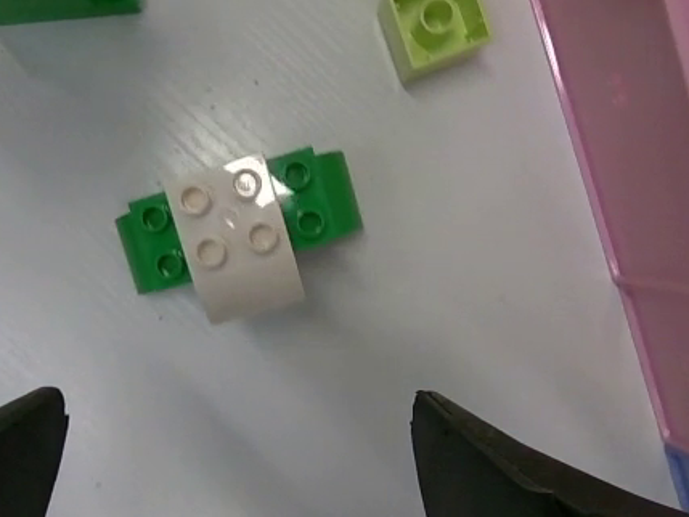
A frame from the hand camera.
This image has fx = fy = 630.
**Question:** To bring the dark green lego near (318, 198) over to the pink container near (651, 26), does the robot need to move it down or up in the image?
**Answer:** Up

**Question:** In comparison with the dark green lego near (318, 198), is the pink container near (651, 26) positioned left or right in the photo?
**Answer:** Right

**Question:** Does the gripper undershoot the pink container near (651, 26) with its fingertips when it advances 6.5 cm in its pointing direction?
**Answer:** Yes

